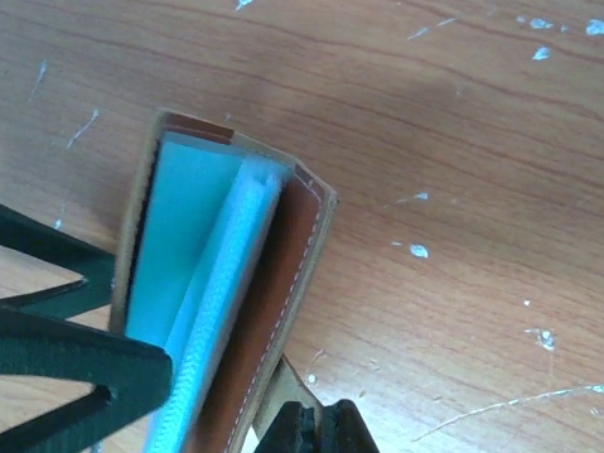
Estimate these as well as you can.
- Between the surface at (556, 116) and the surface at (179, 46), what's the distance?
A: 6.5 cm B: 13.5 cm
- B
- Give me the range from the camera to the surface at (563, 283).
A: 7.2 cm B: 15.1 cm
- B
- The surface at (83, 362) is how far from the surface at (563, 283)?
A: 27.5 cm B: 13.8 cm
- B
